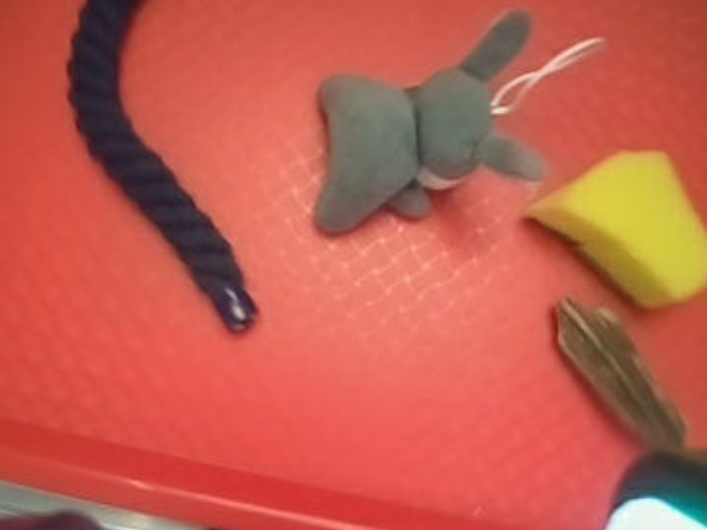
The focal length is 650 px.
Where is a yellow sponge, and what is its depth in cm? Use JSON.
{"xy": [635, 229], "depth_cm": 22.0}
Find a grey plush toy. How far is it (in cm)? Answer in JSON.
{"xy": [410, 141], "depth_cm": 21.1}
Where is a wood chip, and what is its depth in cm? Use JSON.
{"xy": [619, 370], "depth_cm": 22.5}
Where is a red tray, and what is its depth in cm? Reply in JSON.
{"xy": [18, 333], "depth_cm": 22.4}
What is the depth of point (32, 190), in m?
0.231
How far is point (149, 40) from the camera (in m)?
0.240
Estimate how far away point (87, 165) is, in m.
0.233
